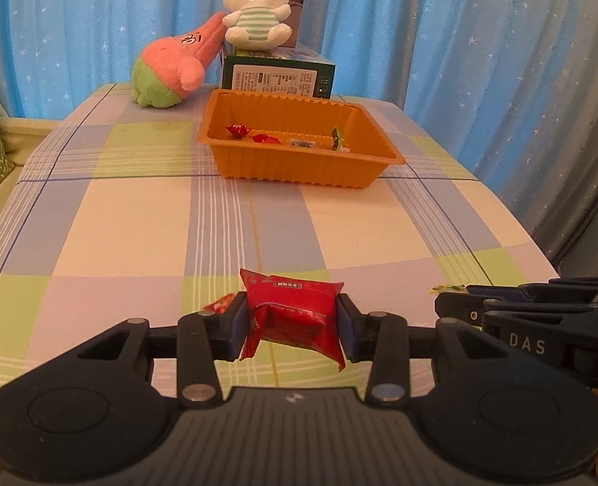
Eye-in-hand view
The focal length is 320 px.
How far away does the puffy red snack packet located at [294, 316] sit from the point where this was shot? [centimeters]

13.3 centimeters

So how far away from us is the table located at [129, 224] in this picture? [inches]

13.0 inches

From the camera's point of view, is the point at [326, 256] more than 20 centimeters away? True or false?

true

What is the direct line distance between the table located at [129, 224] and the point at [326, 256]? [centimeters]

22.5 centimeters

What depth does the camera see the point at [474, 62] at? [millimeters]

725 millimeters

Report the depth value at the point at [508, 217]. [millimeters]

485 millimeters

